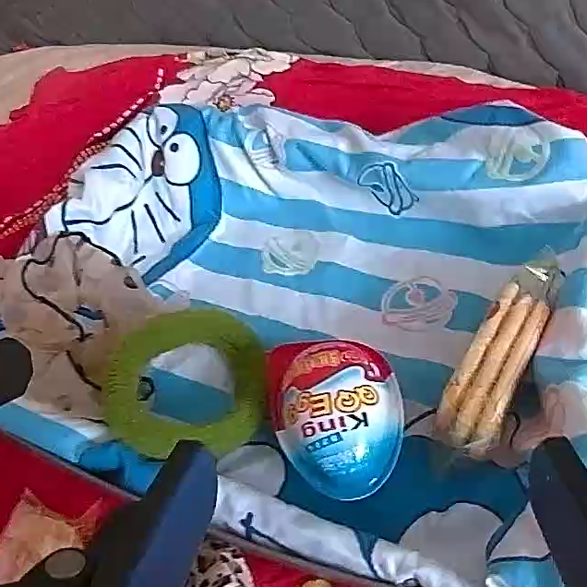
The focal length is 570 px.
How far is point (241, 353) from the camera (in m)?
0.26
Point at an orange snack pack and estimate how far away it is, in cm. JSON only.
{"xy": [41, 533], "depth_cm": 20.4}
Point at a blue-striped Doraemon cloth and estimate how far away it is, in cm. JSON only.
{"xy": [346, 228], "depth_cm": 32.8}
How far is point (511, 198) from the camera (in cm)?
28.5
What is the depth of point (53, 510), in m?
0.23
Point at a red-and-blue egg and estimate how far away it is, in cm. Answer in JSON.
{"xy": [341, 422], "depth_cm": 20.8}
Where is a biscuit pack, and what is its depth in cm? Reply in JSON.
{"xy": [498, 362], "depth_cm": 21.8}
